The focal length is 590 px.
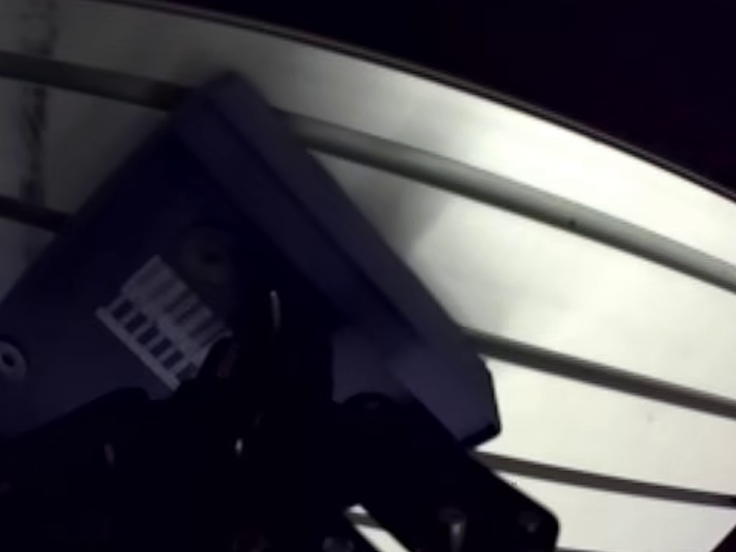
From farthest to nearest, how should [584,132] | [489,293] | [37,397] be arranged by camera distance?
[37,397], [489,293], [584,132]

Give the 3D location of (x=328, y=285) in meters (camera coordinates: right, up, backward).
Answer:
(-0.010, -0.003, -0.149)

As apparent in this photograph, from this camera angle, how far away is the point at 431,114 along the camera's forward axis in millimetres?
155

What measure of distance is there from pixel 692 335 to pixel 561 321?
51 millimetres

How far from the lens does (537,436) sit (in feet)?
0.677

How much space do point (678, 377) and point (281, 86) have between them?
0.550ft

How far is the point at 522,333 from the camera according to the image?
0.609ft

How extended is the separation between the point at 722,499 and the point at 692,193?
166mm

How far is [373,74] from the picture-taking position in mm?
152

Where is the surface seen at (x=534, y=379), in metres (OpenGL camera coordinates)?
(0.057, -0.035, -0.194)

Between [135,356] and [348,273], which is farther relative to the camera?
[135,356]

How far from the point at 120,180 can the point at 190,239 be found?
34 millimetres

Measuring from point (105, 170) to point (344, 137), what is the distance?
2.94 inches

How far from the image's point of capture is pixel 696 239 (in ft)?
0.548

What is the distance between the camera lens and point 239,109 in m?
0.136

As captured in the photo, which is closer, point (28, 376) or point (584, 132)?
point (584, 132)

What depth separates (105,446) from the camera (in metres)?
0.112

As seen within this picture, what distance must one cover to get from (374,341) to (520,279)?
0.053 meters

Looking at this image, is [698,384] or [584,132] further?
[698,384]

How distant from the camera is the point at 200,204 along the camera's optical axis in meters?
0.164

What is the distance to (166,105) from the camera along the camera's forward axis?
0.526 ft

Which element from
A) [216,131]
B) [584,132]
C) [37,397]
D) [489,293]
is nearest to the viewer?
[216,131]

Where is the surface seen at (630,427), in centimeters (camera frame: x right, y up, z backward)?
(10.0, -5.7, -20.3)
